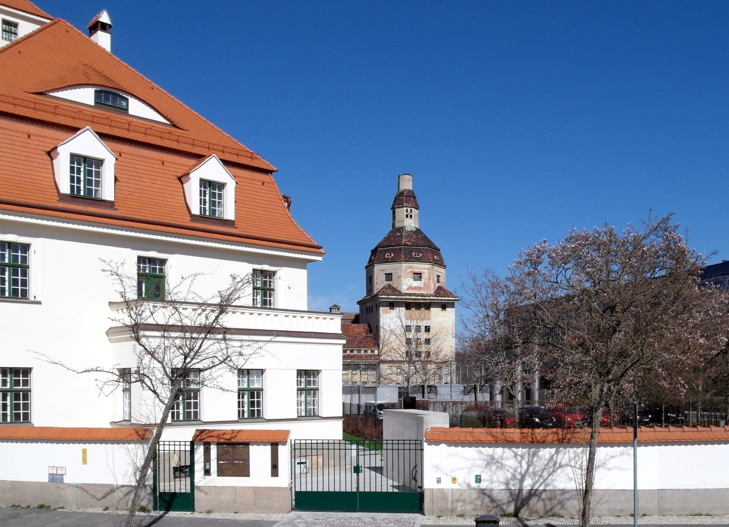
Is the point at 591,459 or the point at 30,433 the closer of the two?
the point at 591,459

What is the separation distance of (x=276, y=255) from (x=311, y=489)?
985 centimetres

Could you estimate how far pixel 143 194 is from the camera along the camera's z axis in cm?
2514

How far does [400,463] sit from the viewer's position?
21075 millimetres

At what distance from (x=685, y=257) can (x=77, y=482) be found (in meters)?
20.4

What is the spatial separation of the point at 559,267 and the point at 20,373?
16.1 meters

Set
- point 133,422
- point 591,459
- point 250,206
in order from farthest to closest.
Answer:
point 250,206
point 133,422
point 591,459

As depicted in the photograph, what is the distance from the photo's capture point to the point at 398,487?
20.1 m

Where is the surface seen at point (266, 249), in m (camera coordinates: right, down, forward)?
(-3.21, -0.47, 27.04)

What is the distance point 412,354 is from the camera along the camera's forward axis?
62.0 metres

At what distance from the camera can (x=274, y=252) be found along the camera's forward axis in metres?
27.2

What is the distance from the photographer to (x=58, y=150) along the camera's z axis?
23415 millimetres

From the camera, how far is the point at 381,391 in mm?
56097

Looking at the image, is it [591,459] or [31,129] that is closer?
[591,459]

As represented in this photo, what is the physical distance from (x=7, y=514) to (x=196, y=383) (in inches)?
250

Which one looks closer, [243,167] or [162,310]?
[162,310]

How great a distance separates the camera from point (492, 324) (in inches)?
1697

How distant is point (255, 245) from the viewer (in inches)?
1053

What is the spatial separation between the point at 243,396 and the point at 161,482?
6.43 meters

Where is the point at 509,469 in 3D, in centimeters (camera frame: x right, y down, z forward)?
(298, 424, 1648)

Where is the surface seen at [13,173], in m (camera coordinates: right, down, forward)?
(-9.55, -2.45, 22.74)

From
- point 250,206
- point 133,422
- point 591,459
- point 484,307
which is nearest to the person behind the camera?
point 591,459

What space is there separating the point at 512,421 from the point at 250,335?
15.2m
